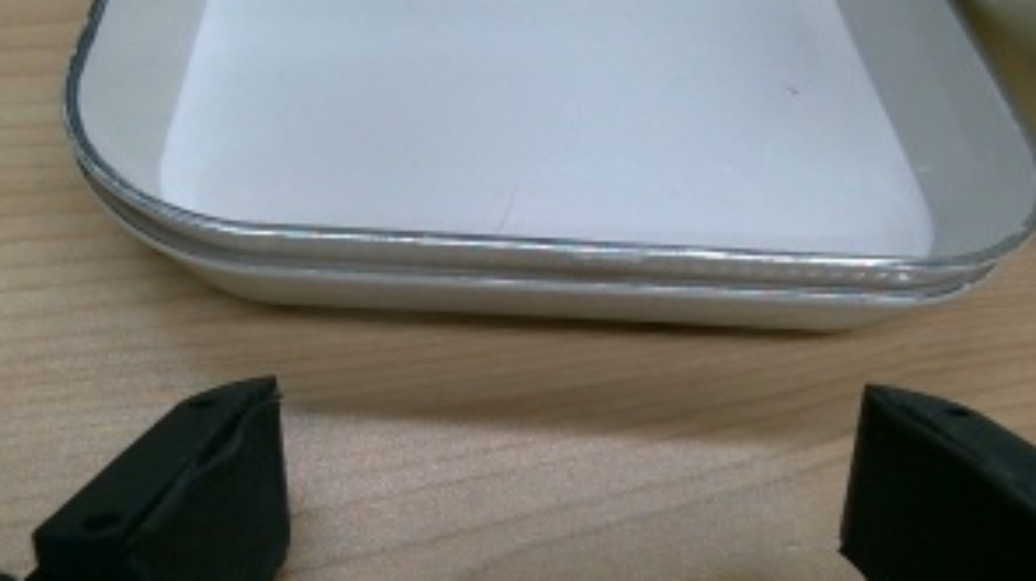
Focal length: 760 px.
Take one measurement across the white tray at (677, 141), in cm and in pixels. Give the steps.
Actual span ≈ 14.8 cm
Opposite edges: (78, 145), (1030, 145)
Span in the image = 1030 - 78 = 952 px
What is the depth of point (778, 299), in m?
0.113
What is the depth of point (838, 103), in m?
0.156
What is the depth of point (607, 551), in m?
0.108
